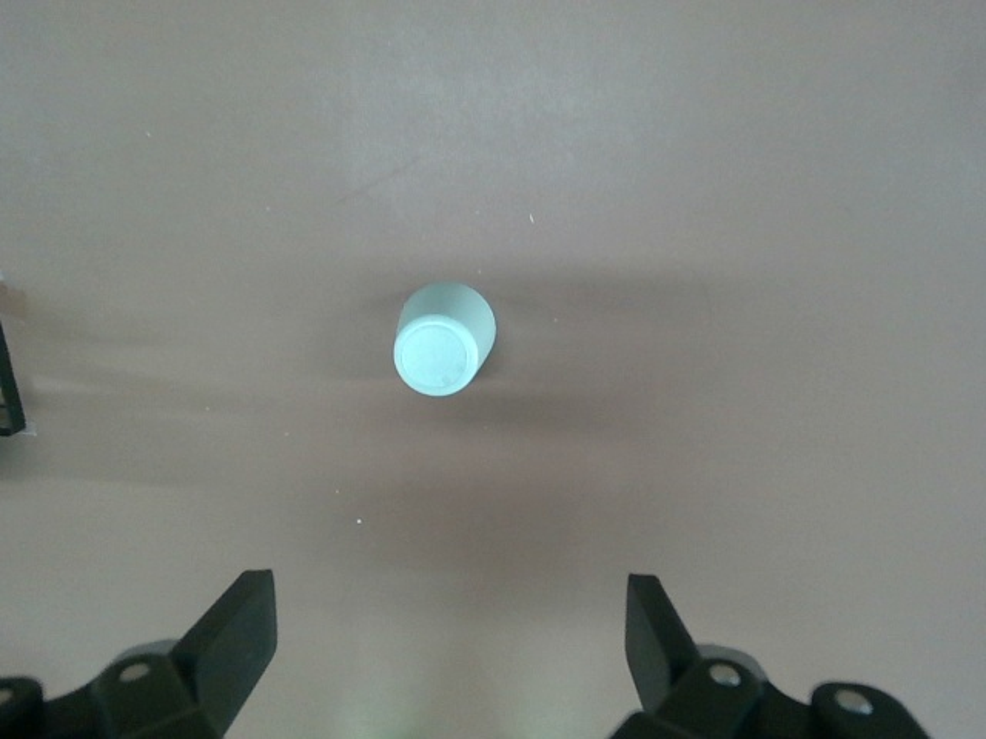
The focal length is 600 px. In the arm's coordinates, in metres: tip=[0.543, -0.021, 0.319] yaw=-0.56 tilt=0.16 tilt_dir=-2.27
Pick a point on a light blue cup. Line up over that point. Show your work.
Light blue cup: at (447, 327)
Spot straight below the gripper: (486, 350)
Offset right in the image: about -0.024 m
Offset up in the image: about 0.025 m
Image right, in the arm's axes = (cos(yaw), sin(yaw)) = (cos(-0.56), sin(-0.56)) = (0.847, -0.531)
Image up, in the arm's axes = (-sin(yaw), cos(yaw)) = (0.531, 0.847)
Move = offset right * image right + offset up * image up = -0.024 * (0.847, -0.531) + 0.025 * (0.531, 0.847) = (-0.007, 0.034) m
Goal = tip + move = (0.543, -0.021) + (-0.007, 0.034) = (0.536, 0.013) m
Length of the move = sqrt((-0.007)^2 + 0.034^2) = 0.035 m
Lined up before moving (within 0.02 m)? 0.035 >= 0.02, so no
